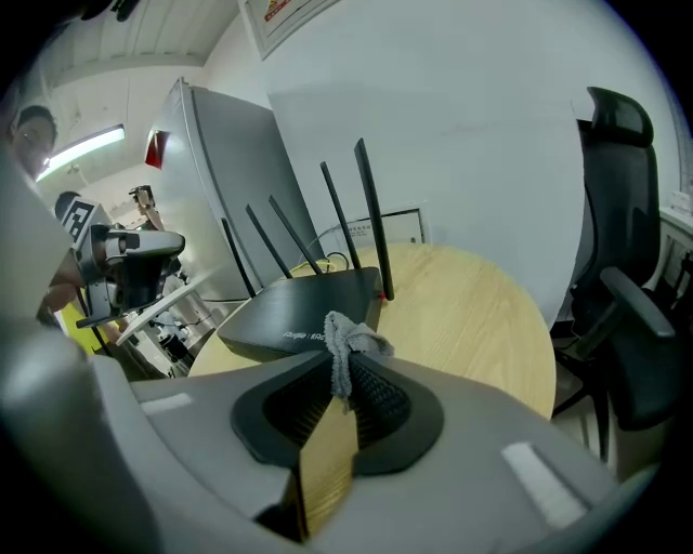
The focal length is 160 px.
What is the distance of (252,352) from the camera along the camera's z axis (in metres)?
0.180

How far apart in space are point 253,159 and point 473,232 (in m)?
0.803

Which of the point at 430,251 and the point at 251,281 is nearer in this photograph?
the point at 430,251

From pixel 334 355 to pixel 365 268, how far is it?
0.179 meters

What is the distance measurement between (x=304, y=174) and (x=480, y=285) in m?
0.605

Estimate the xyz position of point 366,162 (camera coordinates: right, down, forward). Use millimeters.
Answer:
(22, -118, 155)

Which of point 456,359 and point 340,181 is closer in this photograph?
point 456,359

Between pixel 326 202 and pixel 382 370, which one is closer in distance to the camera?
pixel 382 370

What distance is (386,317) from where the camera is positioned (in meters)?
0.212

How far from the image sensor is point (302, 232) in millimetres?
791

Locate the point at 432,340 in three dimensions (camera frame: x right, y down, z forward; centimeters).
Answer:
(9.3, 7.2, 15.5)

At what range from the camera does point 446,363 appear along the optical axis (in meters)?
0.127

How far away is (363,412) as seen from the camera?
0.270 feet

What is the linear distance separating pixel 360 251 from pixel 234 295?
476mm

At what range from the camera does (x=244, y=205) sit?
0.485 meters

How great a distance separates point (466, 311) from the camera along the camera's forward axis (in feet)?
0.558

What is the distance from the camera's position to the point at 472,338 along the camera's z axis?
0.448 feet
